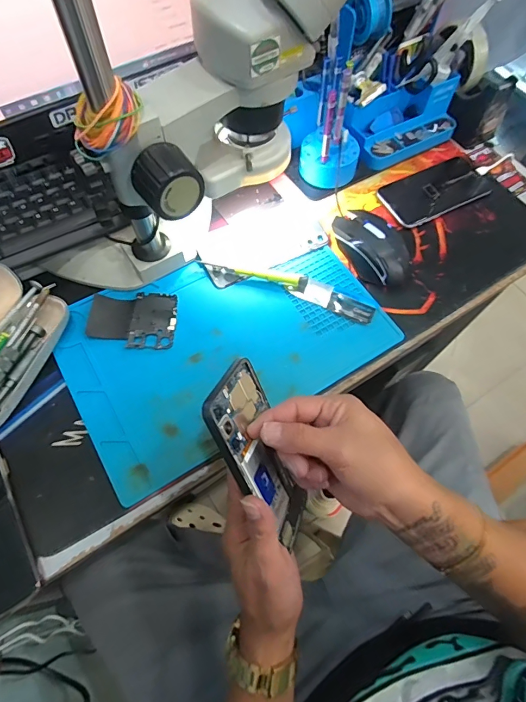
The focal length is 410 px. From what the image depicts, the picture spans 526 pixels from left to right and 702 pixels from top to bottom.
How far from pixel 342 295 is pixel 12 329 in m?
0.362

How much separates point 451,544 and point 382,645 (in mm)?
196

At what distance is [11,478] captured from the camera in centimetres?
37.6

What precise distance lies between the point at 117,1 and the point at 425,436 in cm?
62.0

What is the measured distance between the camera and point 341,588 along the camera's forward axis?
49.3 centimetres

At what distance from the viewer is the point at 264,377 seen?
43.9cm

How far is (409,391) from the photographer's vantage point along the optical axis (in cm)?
65.1

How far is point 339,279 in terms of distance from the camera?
489mm

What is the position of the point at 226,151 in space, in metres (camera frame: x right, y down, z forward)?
(-0.037, -0.204, 0.415)

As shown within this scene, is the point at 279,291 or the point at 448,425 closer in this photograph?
the point at 279,291

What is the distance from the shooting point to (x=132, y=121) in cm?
31.6

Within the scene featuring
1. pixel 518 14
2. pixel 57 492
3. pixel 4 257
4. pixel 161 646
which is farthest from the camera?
pixel 518 14

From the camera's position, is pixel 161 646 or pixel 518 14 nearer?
pixel 161 646

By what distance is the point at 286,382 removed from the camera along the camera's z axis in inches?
17.25

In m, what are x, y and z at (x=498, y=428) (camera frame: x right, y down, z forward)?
(0.668, 0.220, 1.156)

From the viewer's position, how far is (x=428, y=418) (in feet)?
1.985

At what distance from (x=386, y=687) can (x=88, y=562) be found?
40.5 centimetres

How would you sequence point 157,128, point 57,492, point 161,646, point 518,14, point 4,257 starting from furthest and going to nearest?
point 518,14 → point 161,646 → point 4,257 → point 57,492 → point 157,128

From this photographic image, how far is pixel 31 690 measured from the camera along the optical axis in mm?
493

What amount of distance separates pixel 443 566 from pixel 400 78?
581 mm

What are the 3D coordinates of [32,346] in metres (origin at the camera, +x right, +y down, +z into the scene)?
(-0.238, -0.004, 0.421)

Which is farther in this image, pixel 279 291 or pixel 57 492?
pixel 279 291

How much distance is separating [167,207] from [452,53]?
1.467 ft
